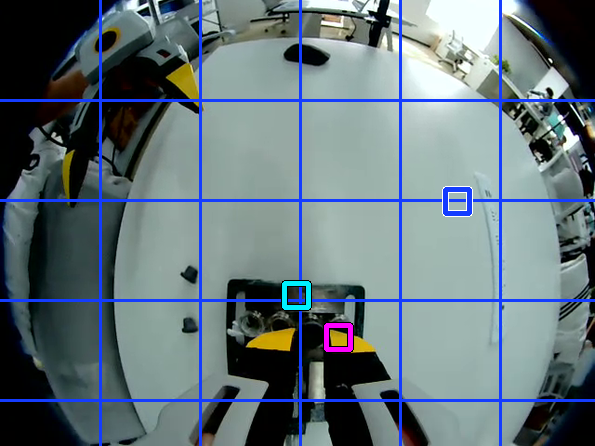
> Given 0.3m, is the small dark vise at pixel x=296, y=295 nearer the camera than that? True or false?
True
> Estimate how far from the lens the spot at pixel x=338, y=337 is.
0.090m
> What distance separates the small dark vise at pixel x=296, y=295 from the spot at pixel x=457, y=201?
0.267m
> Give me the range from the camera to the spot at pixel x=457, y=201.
0.228m
